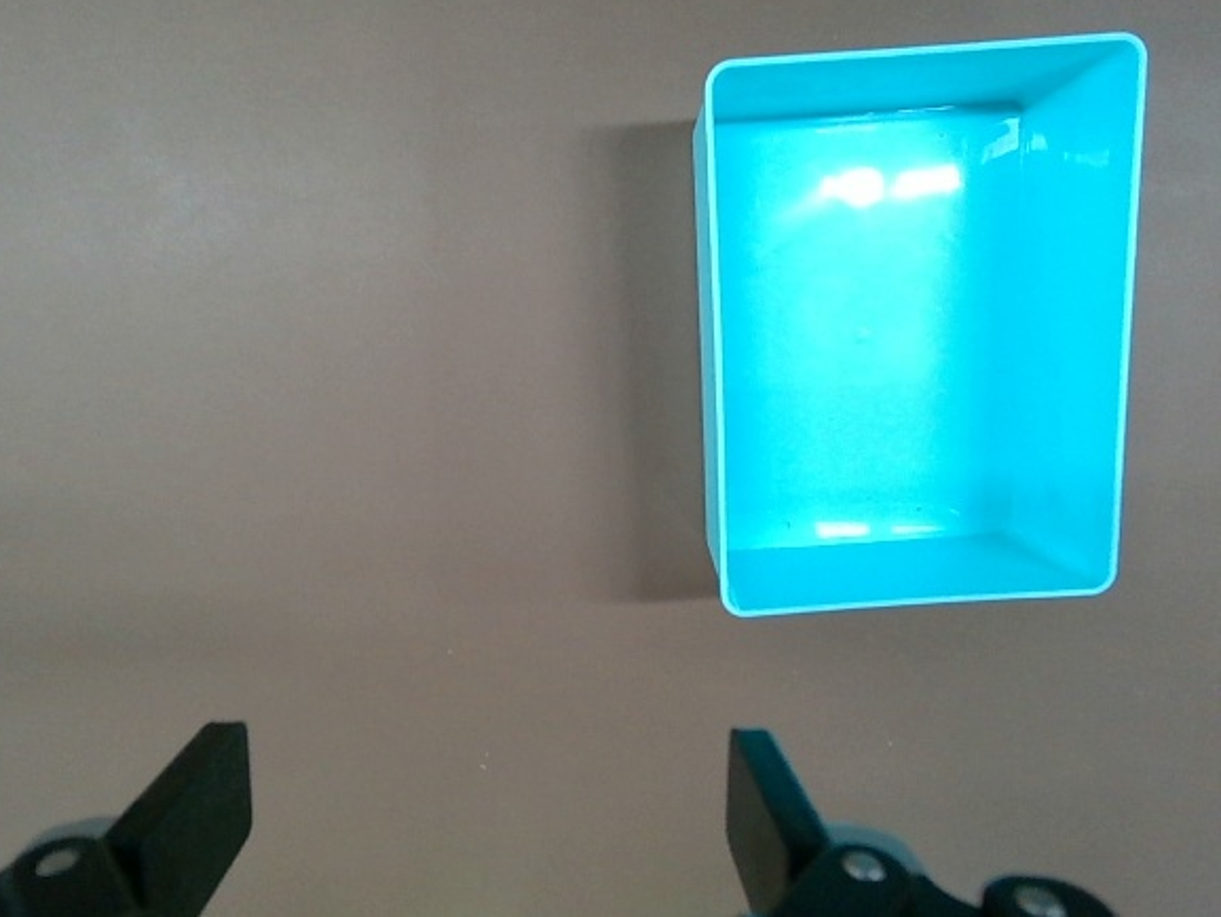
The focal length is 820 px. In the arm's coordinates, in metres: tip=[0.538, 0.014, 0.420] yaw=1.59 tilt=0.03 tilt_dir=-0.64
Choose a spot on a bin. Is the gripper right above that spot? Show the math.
Bin: at (715, 343)
Spot straight below the gripper: (542, 447)
Error right in the image ≈ 0.110 m
Error up in the image ≈ 0.073 m
Image right, in the arm's axes = (cos(yaw), sin(yaw)) = (cos(1.59), sin(1.59)) = (-0.019, 1.000)
Image up, in the arm's axes = (-sin(yaw), cos(yaw)) = (-1.000, -0.019)
Move = error right × image right + error up × image up = 0.110 × (-0.019, 1.000) + 0.073 × (-1.000, -0.019) = (-0.075, 0.109) m
New position = tip + move = (0.538, 0.014) + (-0.075, 0.109) = (0.463, 0.123) m
Length of the move = √((-0.075)² + 0.109²) = 0.132 m
Lined up (within 0.02 m)? 0.132 ≥ 0.02, so no
